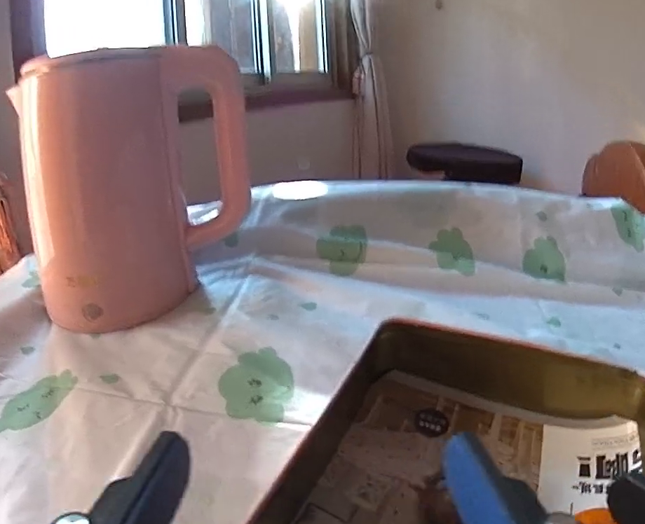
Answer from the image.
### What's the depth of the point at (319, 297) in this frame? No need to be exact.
It's 13 in away.

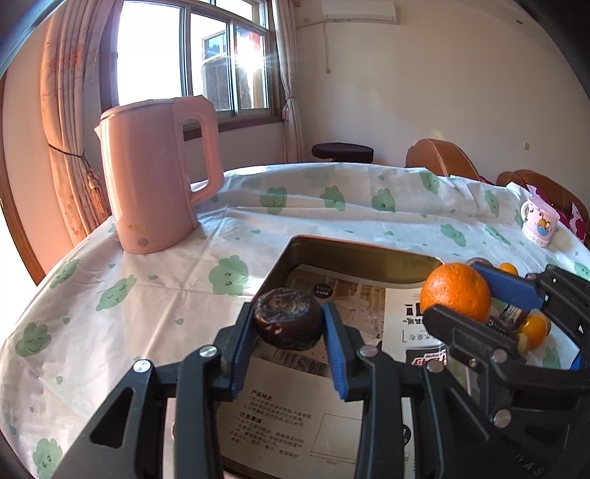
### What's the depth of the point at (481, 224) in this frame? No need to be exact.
It's 13 in away.

